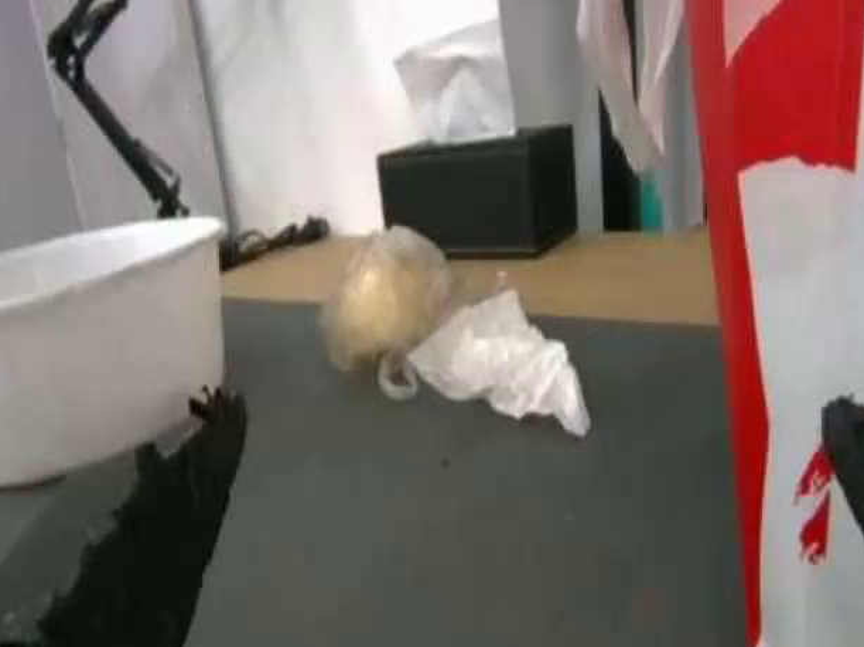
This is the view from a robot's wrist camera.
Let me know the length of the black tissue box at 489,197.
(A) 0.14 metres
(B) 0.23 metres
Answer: (B) 0.23 metres
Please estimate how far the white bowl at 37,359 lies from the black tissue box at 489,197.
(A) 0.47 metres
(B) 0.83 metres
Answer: (A) 0.47 metres
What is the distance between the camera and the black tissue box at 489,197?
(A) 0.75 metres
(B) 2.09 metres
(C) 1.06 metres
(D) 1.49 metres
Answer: (A) 0.75 metres
